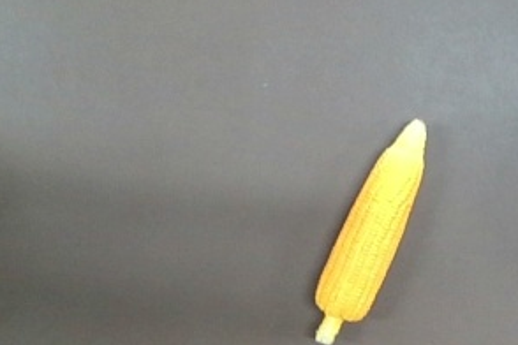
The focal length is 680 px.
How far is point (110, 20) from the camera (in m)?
0.583
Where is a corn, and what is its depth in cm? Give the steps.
Pixel: (372, 233)
Opposite edges: (322, 342), (422, 122)
Apparent span = sqrt((422 - 322)^2 + (342 - 122)^2) = 242 px
Physical span ≈ 21.0 cm
Distance from the camera = focal length * physical span / apparent span = 680 * 21.0 / 242 = 59.0 cm
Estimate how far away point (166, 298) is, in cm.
63.3
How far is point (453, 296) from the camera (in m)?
0.614
